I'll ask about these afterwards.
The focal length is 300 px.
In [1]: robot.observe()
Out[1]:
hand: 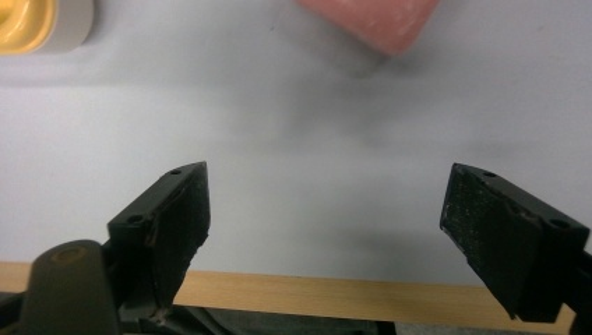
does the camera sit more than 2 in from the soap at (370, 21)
Yes.

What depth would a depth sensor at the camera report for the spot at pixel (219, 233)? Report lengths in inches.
6.6 in.

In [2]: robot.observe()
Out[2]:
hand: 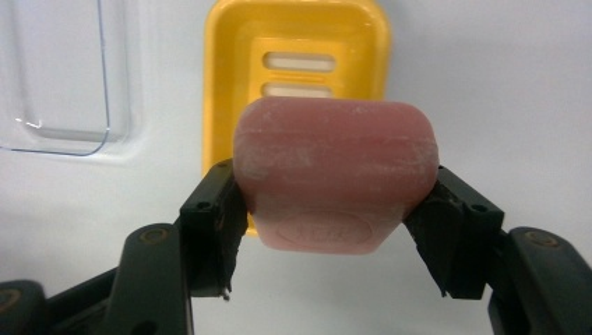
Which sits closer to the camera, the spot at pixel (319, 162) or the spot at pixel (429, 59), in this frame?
The spot at pixel (319, 162).

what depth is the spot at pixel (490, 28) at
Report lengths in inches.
6.6 in.

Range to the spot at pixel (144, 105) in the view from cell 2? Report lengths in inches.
8.1 in.

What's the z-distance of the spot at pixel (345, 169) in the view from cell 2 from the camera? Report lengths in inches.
2.8 in.

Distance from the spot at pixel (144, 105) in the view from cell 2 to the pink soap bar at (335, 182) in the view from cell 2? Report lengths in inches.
7.1 in.

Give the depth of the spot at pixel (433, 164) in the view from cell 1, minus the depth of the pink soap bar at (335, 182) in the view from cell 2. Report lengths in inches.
2.7 in.

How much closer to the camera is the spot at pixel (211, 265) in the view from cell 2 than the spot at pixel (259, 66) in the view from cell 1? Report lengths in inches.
2.7 in.

